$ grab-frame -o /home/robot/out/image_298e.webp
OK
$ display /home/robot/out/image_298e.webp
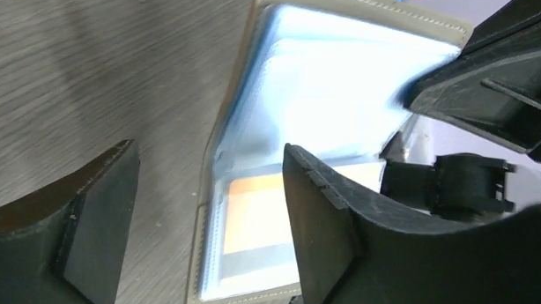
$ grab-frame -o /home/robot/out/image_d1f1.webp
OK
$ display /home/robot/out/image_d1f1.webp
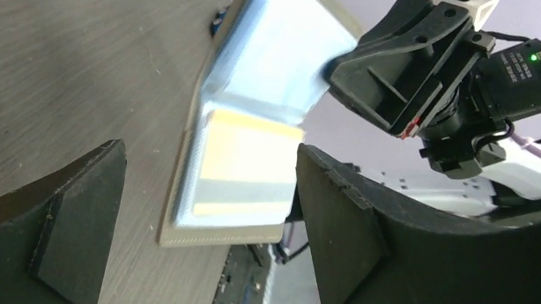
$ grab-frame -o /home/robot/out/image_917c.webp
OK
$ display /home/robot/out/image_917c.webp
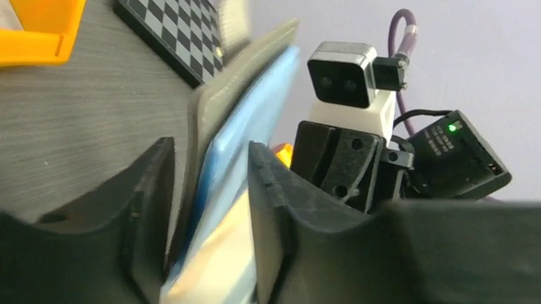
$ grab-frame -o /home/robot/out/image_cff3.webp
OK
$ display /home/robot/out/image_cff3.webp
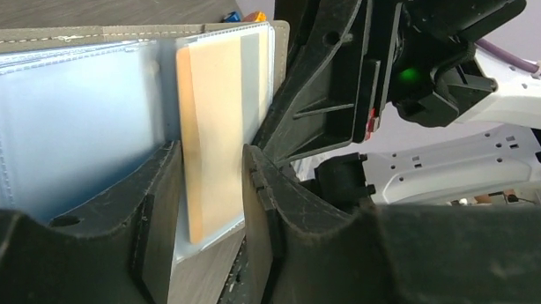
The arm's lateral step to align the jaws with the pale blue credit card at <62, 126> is 41 mm left.
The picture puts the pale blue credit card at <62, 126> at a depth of 111 mm.
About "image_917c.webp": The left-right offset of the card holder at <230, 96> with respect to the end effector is 8 mm right.
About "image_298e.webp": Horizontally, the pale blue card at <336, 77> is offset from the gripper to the right.
